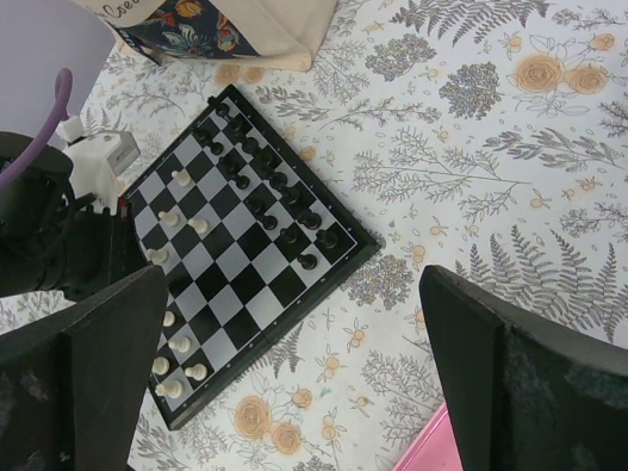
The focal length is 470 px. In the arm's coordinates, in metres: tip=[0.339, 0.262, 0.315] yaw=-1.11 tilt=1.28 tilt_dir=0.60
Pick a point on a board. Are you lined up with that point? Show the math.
Board: at (241, 289)
Going straight down, the gripper lands at: (443, 358)
Error right in the image ≈ -0.189 m
Error up in the image ≈ 0.075 m
Image right, in the arm's axes = (cos(yaw), sin(yaw)) = (cos(-1.11), sin(-1.11)) = (0.445, -0.896)
Image up, in the arm's axes = (-sin(yaw), cos(yaw)) = (0.896, 0.445)
Move = error right × image right + error up × image up = -0.189 × (0.445, -0.896) + 0.075 × (0.896, 0.445) = (-0.017, 0.203) m
Target = tip + move = (0.339, 0.262) + (-0.017, 0.203) = (0.322, 0.465) m
Distance to move = √((-0.017)² + 0.203²) = 0.204 m
Lined up (within 0.02 m)? 0.204 ≥ 0.02, so no
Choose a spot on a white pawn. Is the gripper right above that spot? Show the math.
White pawn: at (180, 345)
Going straight down, the gripper lands at: (443, 358)
Error right in the image ≈ -0.263 m
Error up in the image ≈ 0.023 m
Image right, in the arm's axes = (cos(yaw), sin(yaw)) = (cos(-1.11), sin(-1.11)) = (0.445, -0.896)
Image up, in the arm's axes = (-sin(yaw), cos(yaw)) = (0.896, 0.445)
Move = error right × image right + error up × image up = -0.263 × (0.445, -0.896) + 0.023 × (0.896, 0.445) = (-0.096, 0.246) m
Target = tip + move = (0.339, 0.262) + (-0.096, 0.246) = (0.243, 0.508) m
Distance to move = √((-0.096)² + 0.246²) = 0.264 m
Lined up (within 0.02 m)? 0.264 ≥ 0.02, so no
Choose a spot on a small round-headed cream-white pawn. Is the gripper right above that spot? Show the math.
Small round-headed cream-white pawn: at (197, 372)
Going straight down, the gripper lands at: (443, 358)
Error right in the image ≈ -0.239 m
Error up in the image ≈ -0.005 m
Image right, in the arm's axes = (cos(yaw), sin(yaw)) = (cos(-1.11), sin(-1.11)) = (0.445, -0.896)
Image up, in the arm's axes = (-sin(yaw), cos(yaw)) = (0.896, 0.445)
Move = error right × image right + error up × image up = -0.239 × (0.445, -0.896) + (-0.005) × (0.896, 0.445) = (-0.111, 0.212) m
Target = tip + move = (0.339, 0.262) + (-0.111, 0.212) = (0.228, 0.474) m
Distance to move = √((-0.111)² + 0.212²) = 0.239 m
Lined up (within 0.02 m)? 0.239 ≥ 0.02, so no
